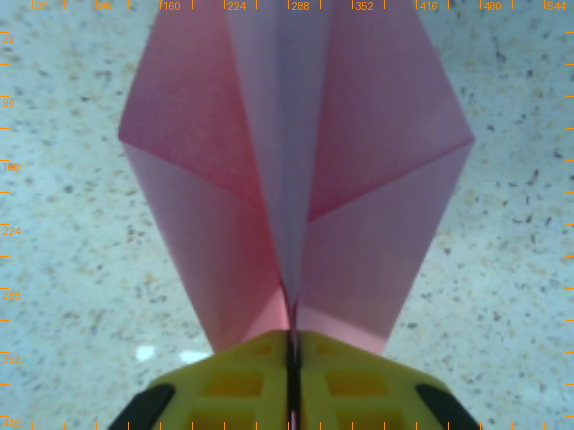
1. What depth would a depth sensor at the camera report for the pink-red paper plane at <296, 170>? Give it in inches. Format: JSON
{"result_in": 3.6}
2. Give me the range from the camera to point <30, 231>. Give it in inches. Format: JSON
{"result_in": 5.3}
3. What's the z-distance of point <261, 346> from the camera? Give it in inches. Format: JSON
{"result_in": 3.1}
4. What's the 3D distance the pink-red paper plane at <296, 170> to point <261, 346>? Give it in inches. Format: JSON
{"result_in": 1.7}
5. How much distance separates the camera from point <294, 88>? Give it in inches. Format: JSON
{"result_in": 3.5}
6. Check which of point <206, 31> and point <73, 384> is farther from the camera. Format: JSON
{"result": "point <73, 384>"}
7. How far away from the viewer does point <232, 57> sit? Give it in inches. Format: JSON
{"result_in": 3.5}
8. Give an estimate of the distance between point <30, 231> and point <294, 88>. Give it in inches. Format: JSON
{"result_in": 4.6}
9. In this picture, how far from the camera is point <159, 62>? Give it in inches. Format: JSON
{"result_in": 3.6}
